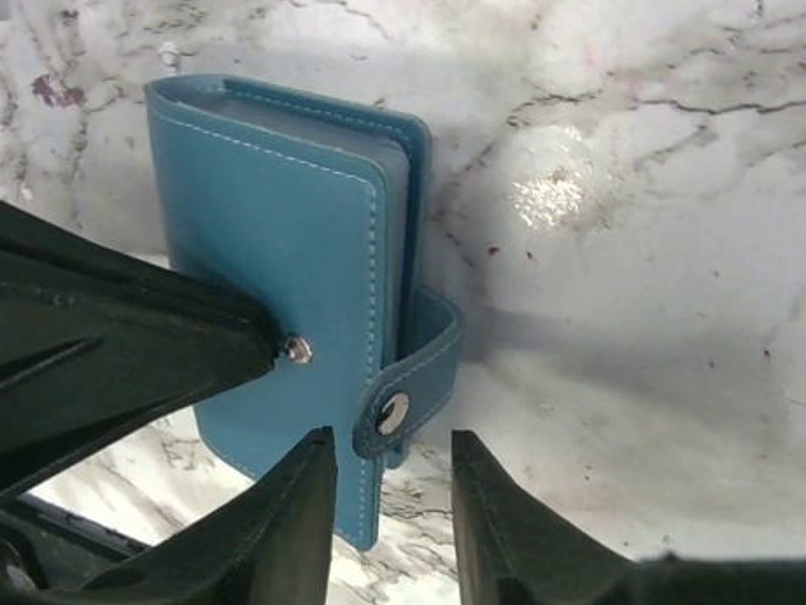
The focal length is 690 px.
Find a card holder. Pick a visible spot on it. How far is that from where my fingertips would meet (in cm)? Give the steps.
Where the fingertips would meet: at (392, 446), depth ≈ 14.9 cm
Card holder: at (295, 192), depth ≈ 14.0 cm
Ahead = object depth - fingertip depth = 14.0 - 14.9 = -0.9 cm
Right of the fingertips ≈ -1.9 cm
Down from the fingertips ≈ -5.3 cm
Distance = sqrt(ahead^2 + right^2 + down^2) = sqrt((-0.9)^2 + (-1.9)^2 + (-5.3)^2) = 5.7 cm
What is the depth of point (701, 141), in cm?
12.5
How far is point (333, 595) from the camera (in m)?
0.27
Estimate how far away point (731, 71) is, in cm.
11.7
